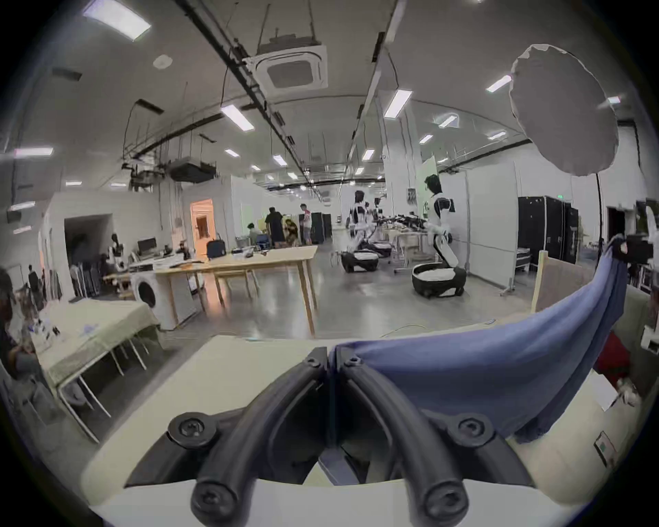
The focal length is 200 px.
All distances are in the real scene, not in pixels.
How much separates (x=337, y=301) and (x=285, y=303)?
708 millimetres

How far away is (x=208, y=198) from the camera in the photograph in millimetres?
5982

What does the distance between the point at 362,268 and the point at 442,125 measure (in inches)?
275.32

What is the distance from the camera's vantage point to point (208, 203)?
6072mm

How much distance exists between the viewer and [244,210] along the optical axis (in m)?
6.770

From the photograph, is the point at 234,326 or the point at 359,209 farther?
the point at 359,209

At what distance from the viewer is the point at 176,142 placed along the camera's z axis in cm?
472.8

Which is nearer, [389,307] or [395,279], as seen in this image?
[389,307]

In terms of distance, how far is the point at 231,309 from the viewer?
2433 mm

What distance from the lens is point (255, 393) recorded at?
57.1cm

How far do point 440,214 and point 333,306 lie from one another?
5.611 feet

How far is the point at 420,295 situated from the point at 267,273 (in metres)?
3.266

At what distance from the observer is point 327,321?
2.027 metres

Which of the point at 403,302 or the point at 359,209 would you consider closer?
the point at 403,302

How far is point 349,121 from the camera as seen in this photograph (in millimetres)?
6014

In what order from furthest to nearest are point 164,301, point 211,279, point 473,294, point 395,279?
point 211,279 → point 395,279 → point 473,294 → point 164,301

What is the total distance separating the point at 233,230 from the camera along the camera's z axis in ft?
20.405

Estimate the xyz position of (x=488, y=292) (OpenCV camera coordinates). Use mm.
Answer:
(2186, 382, 2088)

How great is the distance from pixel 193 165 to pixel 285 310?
5605 millimetres

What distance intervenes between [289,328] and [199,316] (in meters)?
1.374

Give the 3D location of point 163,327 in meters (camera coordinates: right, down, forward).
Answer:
(-1.969, 0.747, 1.674)

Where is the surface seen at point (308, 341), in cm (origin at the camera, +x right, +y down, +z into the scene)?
(-10.3, 37.8, 90.4)

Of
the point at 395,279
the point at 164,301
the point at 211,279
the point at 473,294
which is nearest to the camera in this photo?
the point at 164,301
